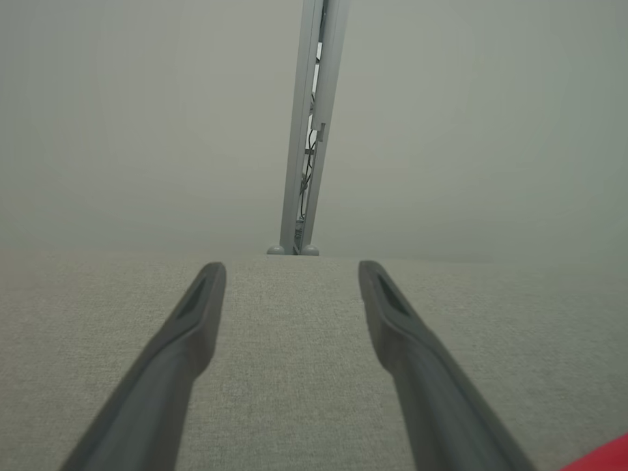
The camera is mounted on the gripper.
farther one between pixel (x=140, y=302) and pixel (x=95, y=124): pixel (x=95, y=124)
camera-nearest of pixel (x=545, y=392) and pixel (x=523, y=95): pixel (x=545, y=392)
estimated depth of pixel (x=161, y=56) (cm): 54.5
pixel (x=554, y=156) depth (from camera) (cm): 73.2
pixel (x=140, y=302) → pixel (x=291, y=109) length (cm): 44.8
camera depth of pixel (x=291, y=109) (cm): 61.4
